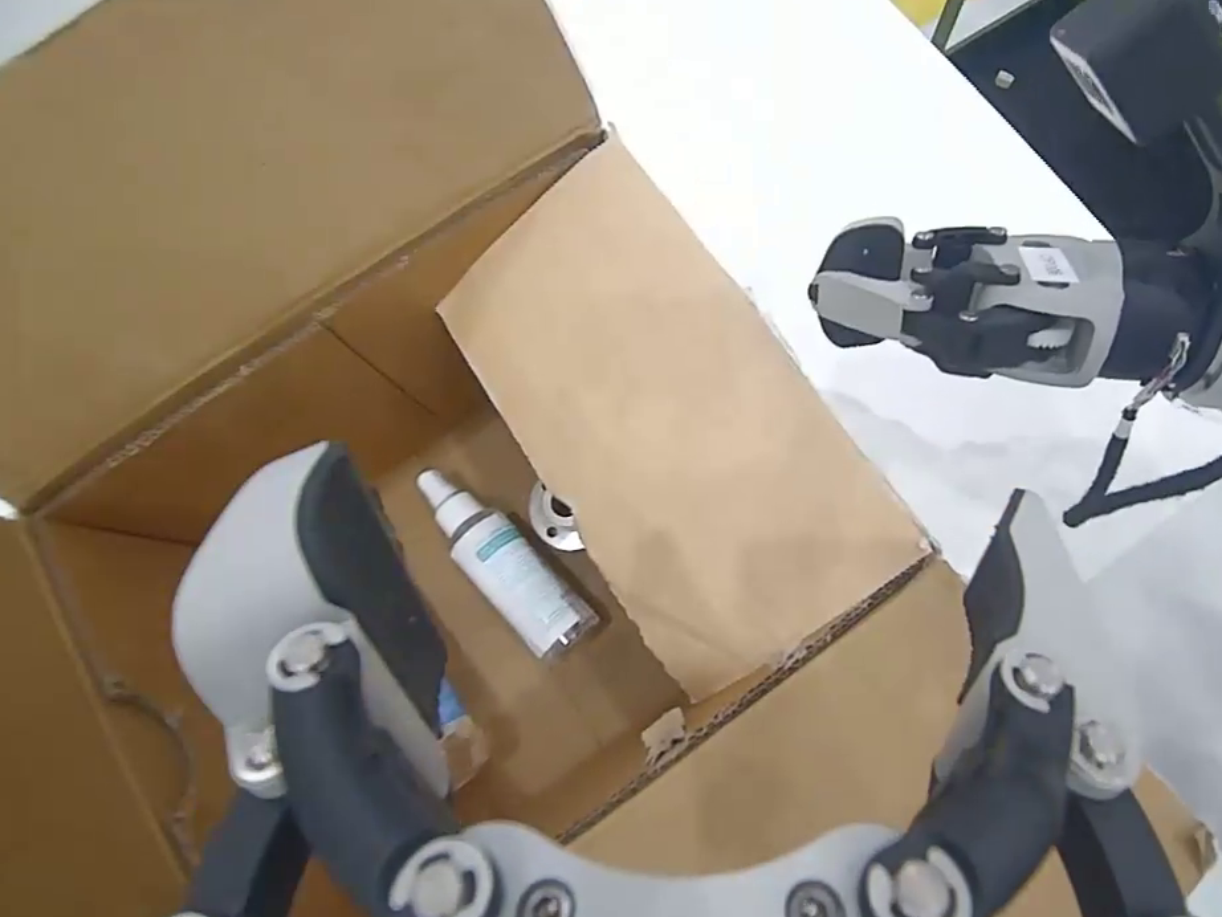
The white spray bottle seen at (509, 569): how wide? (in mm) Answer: 41 millimeters or so.
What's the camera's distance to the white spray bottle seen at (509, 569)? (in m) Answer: 0.359 meters.
